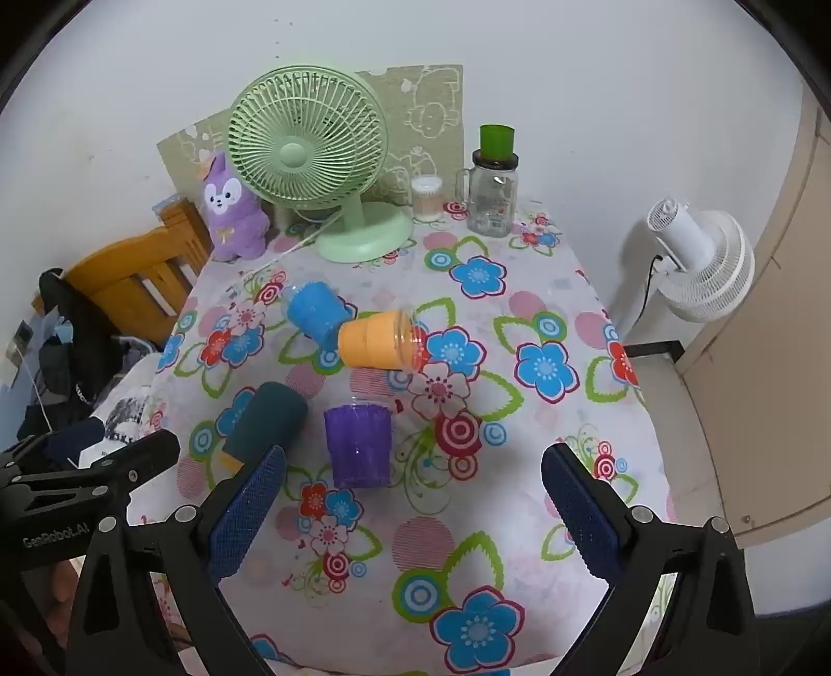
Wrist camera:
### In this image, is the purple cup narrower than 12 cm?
yes

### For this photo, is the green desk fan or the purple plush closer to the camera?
the green desk fan

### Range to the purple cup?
27.1 cm

